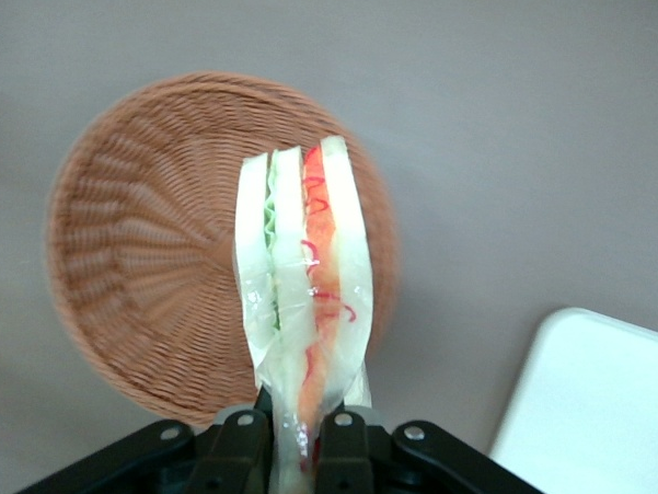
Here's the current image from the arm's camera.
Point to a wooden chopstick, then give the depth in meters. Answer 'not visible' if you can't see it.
not visible

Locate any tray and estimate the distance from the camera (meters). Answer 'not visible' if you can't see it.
[599, 420], 0.392m

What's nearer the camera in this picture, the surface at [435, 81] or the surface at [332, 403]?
The surface at [332, 403], by the look of it.

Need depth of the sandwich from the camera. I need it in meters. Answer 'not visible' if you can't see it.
Approximately 0.136m.

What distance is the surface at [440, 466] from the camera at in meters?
Depth: 0.095m.

